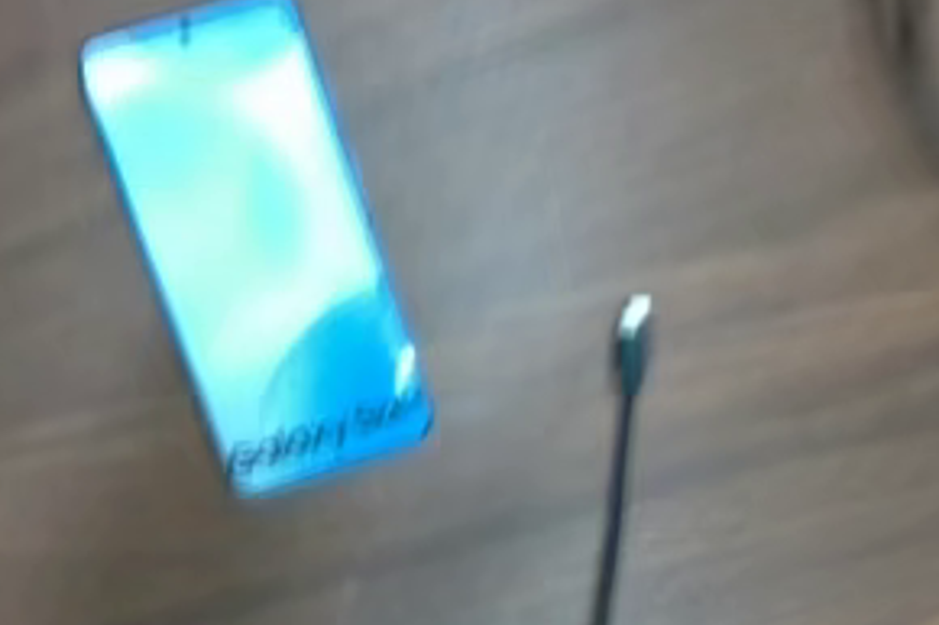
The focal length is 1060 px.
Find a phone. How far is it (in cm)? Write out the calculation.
Position in the image: (202, 76)
Edge pixels: (178, 14), (339, 469)
Span in the image = sqrt((339 - 178)^2 + (469 - 14)^2) = 483 px
Actual span ≈ 16.0 cm
Distance from the camera = focal length * actual span / span in the image = 1060 * 16.0 / 483 = 35.1 cm
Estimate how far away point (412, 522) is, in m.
0.387
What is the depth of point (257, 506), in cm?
37.7
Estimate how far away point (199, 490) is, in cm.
37.3
